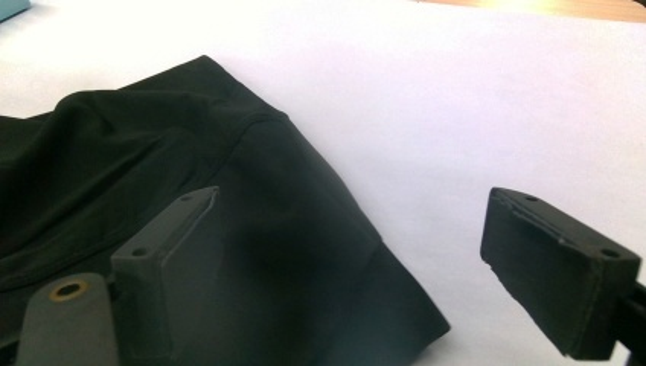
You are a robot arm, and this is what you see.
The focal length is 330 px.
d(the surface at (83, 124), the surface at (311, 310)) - 7.9 inches.
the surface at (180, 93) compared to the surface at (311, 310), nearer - The surface at (311, 310).
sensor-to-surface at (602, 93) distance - 8.5 inches.
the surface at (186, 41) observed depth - 12.1 inches.
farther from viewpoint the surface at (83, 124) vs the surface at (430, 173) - The surface at (83, 124).
